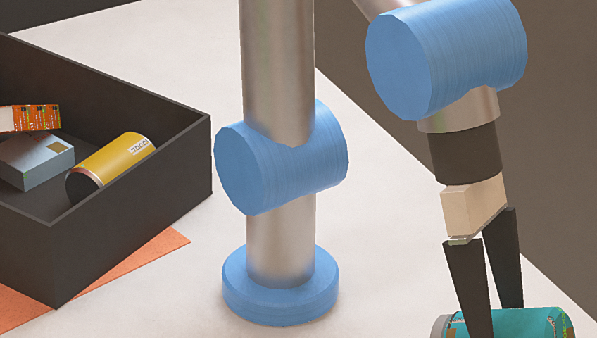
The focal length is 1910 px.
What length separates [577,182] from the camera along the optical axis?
11.802 feet

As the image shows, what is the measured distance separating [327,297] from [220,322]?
0.422ft

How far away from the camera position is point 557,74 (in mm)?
3929

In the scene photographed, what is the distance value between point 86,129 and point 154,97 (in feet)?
0.500

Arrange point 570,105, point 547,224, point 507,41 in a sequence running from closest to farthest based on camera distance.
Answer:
point 507,41 < point 547,224 < point 570,105

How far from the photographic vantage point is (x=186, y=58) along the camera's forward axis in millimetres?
2742

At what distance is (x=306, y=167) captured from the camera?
213.6 centimetres

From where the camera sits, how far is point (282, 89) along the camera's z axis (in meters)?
2.087

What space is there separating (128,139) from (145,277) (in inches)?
7.93

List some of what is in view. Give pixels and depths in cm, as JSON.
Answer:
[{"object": "box", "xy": [34, 158], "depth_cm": 245.6}]

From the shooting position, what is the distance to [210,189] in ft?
8.017

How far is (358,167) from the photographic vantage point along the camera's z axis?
8.240 feet

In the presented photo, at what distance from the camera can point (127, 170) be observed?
228.0 cm

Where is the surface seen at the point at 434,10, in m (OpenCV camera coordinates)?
(0.128, -0.148, 1.793)

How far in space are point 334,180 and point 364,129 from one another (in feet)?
1.381

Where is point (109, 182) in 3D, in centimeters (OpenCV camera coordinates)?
(-22.3, 1.6, 225.8)

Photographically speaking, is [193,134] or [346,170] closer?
[346,170]

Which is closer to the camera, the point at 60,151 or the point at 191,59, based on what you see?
the point at 60,151
